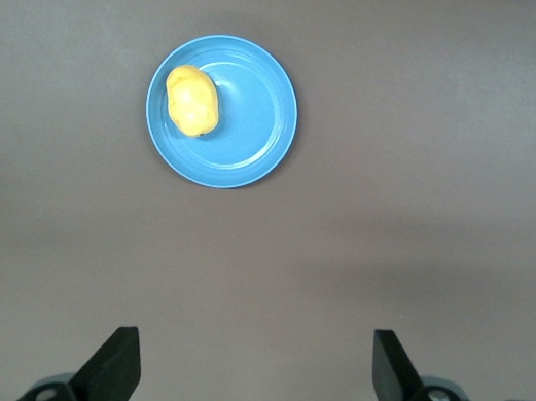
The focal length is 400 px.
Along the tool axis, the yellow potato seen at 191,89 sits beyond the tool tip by 352 mm.
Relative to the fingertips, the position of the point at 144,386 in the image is lower.
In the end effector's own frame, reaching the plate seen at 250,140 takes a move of 35 mm to the left, 88 mm up and 402 mm forward.
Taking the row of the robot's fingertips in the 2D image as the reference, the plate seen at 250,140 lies above it.
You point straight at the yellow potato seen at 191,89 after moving 104 mm to the left and 150 mm up.
